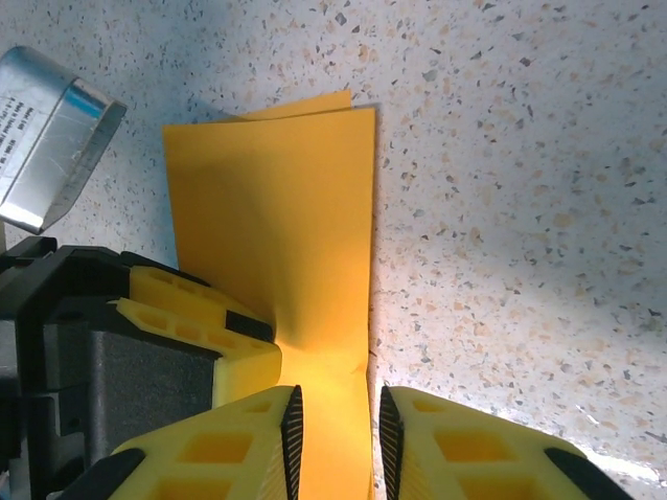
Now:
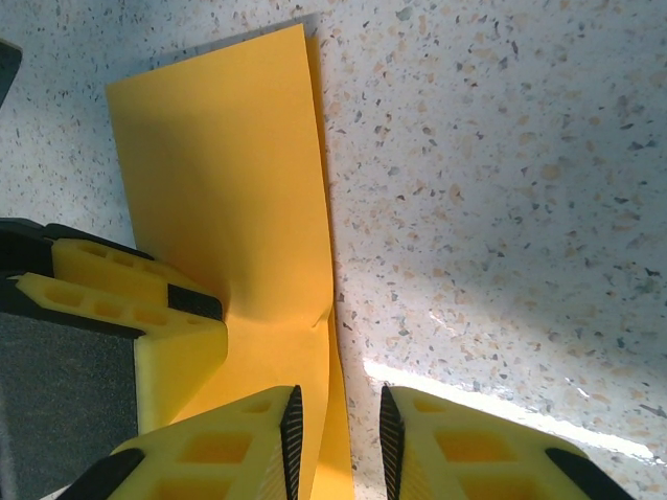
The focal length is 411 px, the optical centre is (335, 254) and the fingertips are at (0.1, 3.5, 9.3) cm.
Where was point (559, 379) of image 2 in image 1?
[571, 406]
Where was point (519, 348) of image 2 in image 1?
[533, 377]
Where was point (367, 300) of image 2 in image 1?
[391, 329]
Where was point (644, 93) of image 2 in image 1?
[645, 156]
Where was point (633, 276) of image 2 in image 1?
[637, 315]
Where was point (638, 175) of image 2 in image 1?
[640, 226]
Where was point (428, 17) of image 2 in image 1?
[451, 79]
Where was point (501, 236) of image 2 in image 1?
[517, 276]
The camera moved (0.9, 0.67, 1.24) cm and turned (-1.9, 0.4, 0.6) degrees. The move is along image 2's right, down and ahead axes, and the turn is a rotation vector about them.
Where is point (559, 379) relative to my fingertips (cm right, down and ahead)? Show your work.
Same point in image 1: (571, 406)
Lens distortion: small
Without the rotation = (571, 406) rotated by (1.9, -0.4, -0.6) degrees = (566, 388)
Shift in y = 388 - 379 = 9 px, too small to triangulate
Estimated depth ≈ 10.8 cm
Right of the camera = (x - centre x) · depth / focal length = (559 - 335) · 10.8 / 411 = 5.9 cm
Down from the camera = (y - centre y) · depth / focal length = (379 - 254) · 10.8 / 411 = 3.3 cm
Offset = (right, down, depth) - fingertips = (5.9, 3.3, 10.8) - (0.1, 3.5, 9.3) = (5.8, -0.2, 1.5) cm
Between the fingers? no
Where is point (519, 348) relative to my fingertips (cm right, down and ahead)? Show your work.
Same point in image 1: (533, 377)
Lens distortion: small
Without the rotation = (533, 377) rotated by (1.9, -0.4, -0.6) degrees = (529, 360)
Shift in y = 360 - 348 = 12 px
Pixels from centre = 360 - 254 = 106 px
Depth = (focal length · move down - pixels from centre · move ahead) / shift = (411 · 0.67 - 106 · 1.24) / 12 = (275.37 - 131.44) / 12 = 143.93 / 12 = 12.0 cm
Right of the camera = (x - centre x) · depth / focal length = (519 - 335) · 12.0 / 411 = 5.4 cm
Down from the camera = (y - centre y) · depth / focal length = (348 - 254) · 12.0 / 411 = 2.7 cm
Offset = (right, down, depth) - fingertips = (5.4, 2.7, 12.0) - (0.1, 3.5, 9.3) = (5.3, -0.8, 2.7) cm
Between the fingers? no
